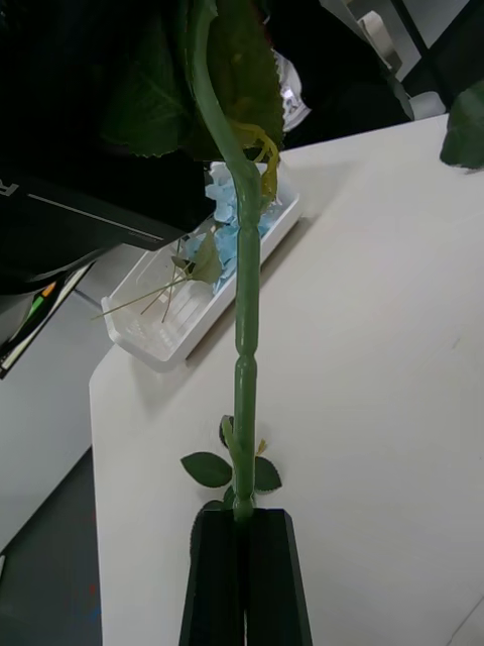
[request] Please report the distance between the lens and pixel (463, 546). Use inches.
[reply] Estimated at 8.9in.
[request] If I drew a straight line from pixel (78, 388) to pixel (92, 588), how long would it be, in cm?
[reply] Looks like 111.9cm.
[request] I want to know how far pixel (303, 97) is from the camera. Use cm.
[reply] The camera is 127.4cm from pixel (303, 97).
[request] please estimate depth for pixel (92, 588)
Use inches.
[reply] About 66.8in from the camera.
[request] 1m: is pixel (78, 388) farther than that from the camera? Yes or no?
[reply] yes
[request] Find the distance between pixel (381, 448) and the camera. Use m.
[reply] 0.299m from the camera.
